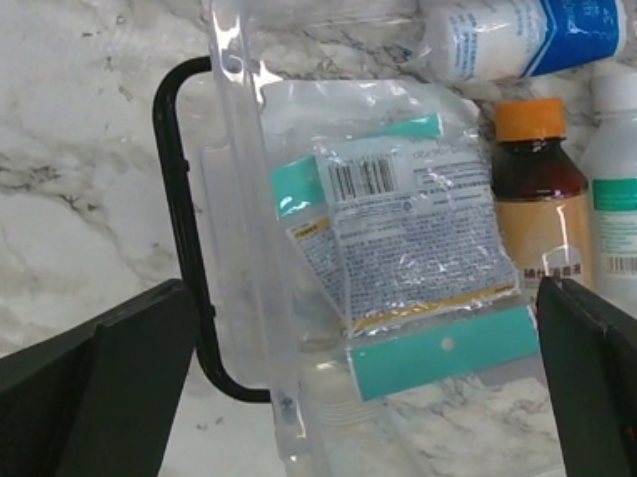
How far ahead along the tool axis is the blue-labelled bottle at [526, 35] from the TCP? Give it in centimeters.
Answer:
The blue-labelled bottle at [526, 35]: 14.2 centimeters.
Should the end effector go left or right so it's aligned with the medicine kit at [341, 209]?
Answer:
The medicine kit at [341, 209]? left.
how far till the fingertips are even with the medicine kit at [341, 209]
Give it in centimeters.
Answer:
About 7.9 centimeters.
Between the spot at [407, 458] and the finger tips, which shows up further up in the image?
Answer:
The finger tips are further up in the image.
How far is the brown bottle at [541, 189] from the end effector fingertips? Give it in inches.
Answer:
The gap is 5.4 inches.
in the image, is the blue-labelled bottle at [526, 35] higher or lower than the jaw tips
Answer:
The blue-labelled bottle at [526, 35] is higher in the image.
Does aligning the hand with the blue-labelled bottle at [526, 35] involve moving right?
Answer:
yep
